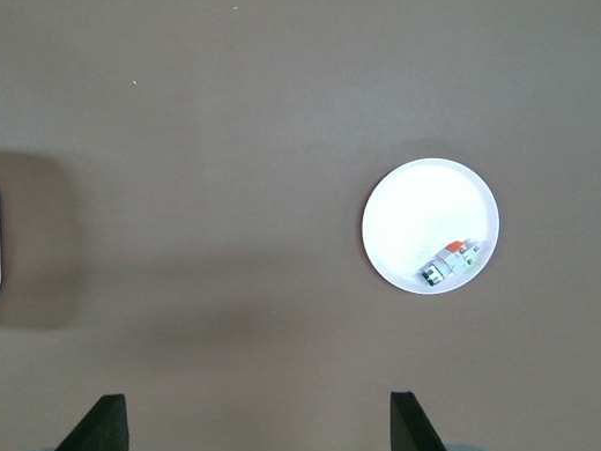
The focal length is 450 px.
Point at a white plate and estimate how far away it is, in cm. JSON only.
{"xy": [432, 202], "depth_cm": 61.3}
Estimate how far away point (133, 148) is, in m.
0.616
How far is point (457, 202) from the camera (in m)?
0.612
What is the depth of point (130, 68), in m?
0.603
